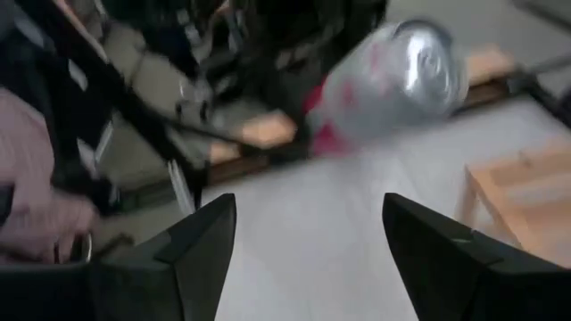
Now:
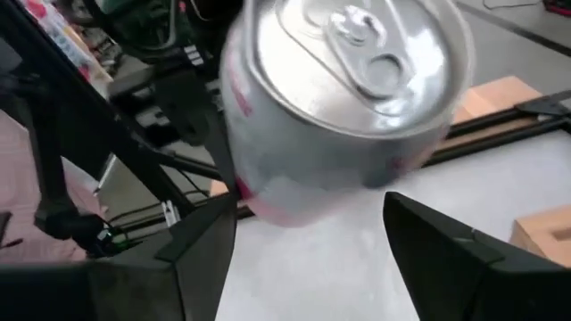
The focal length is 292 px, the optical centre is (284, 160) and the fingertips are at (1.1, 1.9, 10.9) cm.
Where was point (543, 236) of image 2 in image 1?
[484, 177]
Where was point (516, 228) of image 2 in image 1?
[466, 172]
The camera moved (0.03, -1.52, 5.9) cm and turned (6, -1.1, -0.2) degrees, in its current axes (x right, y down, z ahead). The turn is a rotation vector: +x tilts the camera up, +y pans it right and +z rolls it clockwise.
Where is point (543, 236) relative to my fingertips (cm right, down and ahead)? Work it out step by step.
Match in image 1: (484, 177)
Lens distortion: small
Without the rotation = (484, 177) rotated by (-6, 1.1, 0.2) degrees = (495, 209)
Shift in x = 495 - 543 = -48 px
Pixels from centre = 495 - 284 = 211 px
Depth = (focal length · move right - pixels from centre · move ahead) / shift = (292 · 0.03 - 211 · 5.9) / (-48) = (8.76 - 1244.9) / (-48) = -1236.14 / (-48) = 25.8 cm
Right of the camera ≈ 23.3 cm
Down from the camera ≈ 6.9 cm
Offset = (right, down, depth) - fingertips = (23.3, 6.9, 25.8) - (1.1, 1.9, 10.9) = (22.2, 5.0, 14.9) cm
Would the fingertips close on that exact spot? no
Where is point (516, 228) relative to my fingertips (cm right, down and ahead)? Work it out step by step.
Match in image 1: (466, 172)
Lens distortion: small
Without the rotation = (466, 172) rotated by (-6, 1.1, 0.2) degrees = (476, 204)
Shift in x = 476 - 516 = -40 px
Pixels from centre = 476 - 284 = 192 px
Depth = (focal length · move right - pixels from centre · move ahead) / shift = (292 · 0.03 - 192 · 5.9) / (-40) = (8.76 - 1132.8) / (-40) = -1124.04 / (-40) = 28.1 cm
Right of the camera ≈ 22.7 cm
Down from the camera ≈ 6.6 cm
Offset = (right, down, depth) - fingertips = (22.7, 6.6, 28.1) - (1.1, 1.9, 10.9) = (21.6, 4.7, 17.2) cm
Would the fingertips close on that exact spot? no
